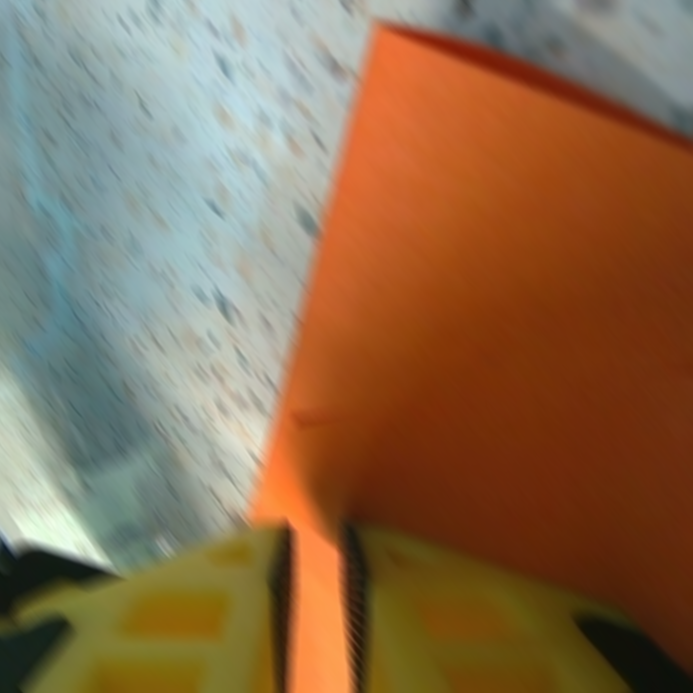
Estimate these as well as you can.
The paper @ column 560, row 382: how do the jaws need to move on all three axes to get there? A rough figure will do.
right: 2cm; up: 4cm; back: 2cm
